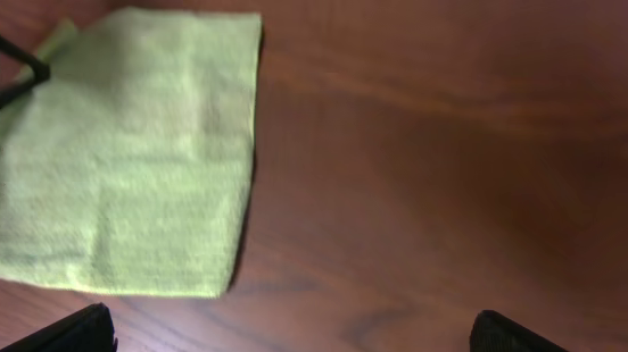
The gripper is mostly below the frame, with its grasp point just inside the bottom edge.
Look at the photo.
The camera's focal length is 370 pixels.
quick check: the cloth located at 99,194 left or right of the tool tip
Left
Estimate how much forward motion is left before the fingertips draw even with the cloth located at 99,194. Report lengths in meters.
About 0.261 metres
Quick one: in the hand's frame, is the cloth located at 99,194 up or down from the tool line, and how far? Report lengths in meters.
Down: 0.072 metres
